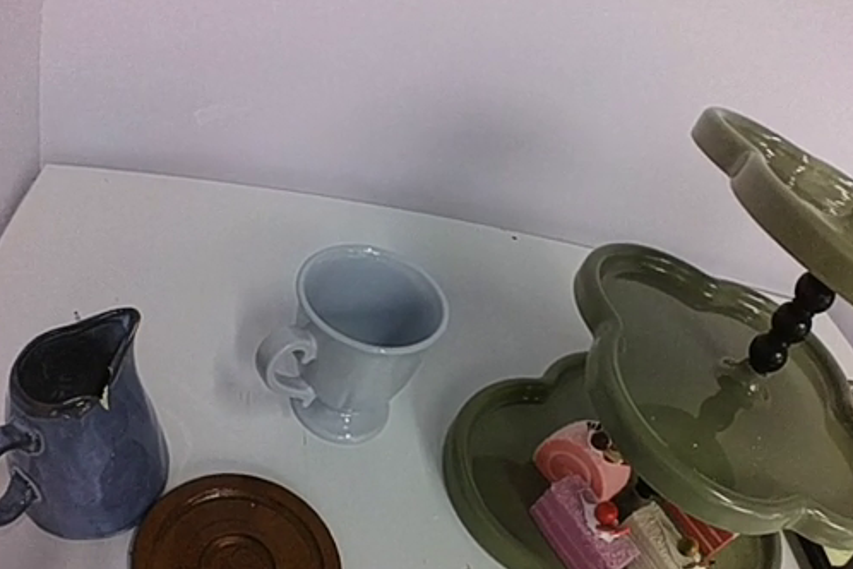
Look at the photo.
Which direction, right or left, would a robot push the brown saucer at pixel (x=233, y=556) to get it to the purple cake at pixel (x=595, y=556)?
right
To get the pink roll cake at pixel (x=579, y=449) to the horizontal middle of the wrist-camera image, which way does it need to be moved sideways?
left
What horizontal direction, left or right, takes the pale mug to the purple cake at pixel (x=595, y=556) in this picture?
right
Judging by the image, which way, down or up, should the brown saucer at pixel (x=233, y=556) go to reach the pink roll cake at pixel (x=579, y=449)?
up
